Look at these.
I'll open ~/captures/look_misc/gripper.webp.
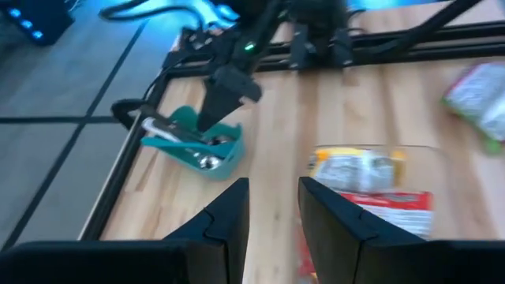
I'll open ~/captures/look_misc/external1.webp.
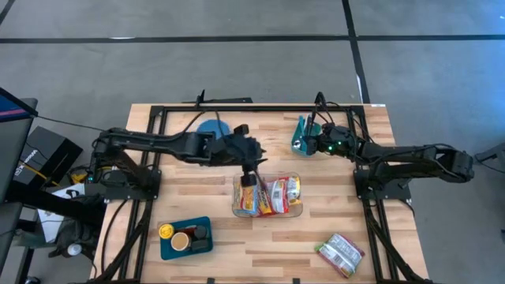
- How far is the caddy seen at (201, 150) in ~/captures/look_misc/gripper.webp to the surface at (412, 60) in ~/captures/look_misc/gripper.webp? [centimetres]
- Just about 43.2 centimeters.
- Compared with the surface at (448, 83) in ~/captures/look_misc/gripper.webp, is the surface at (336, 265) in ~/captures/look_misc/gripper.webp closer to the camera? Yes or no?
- Yes.
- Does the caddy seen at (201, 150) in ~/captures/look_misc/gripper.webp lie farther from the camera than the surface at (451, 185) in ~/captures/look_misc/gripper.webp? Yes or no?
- Yes.
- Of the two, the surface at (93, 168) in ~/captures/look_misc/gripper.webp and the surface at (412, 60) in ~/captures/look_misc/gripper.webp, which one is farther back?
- I think the surface at (93, 168) in ~/captures/look_misc/gripper.webp.
